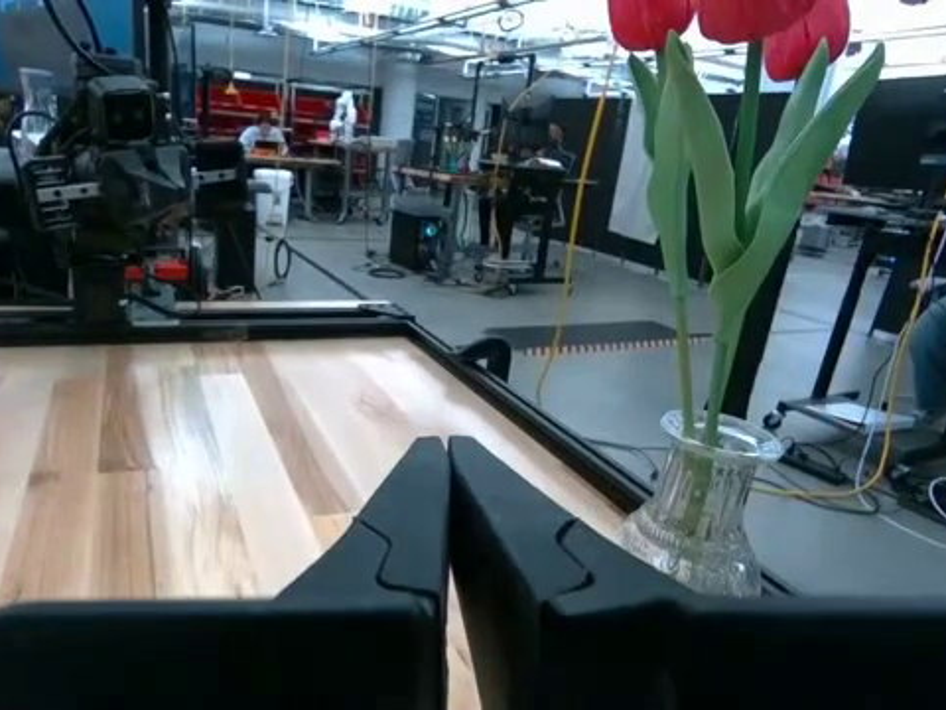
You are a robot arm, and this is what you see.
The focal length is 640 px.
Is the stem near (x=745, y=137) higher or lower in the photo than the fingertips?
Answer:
higher
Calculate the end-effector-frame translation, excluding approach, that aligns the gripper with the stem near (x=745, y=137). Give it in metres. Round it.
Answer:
0.11 metres right; 0.05 metres up
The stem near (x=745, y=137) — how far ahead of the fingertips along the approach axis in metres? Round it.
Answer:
0.12 metres
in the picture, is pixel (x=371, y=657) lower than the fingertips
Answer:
yes
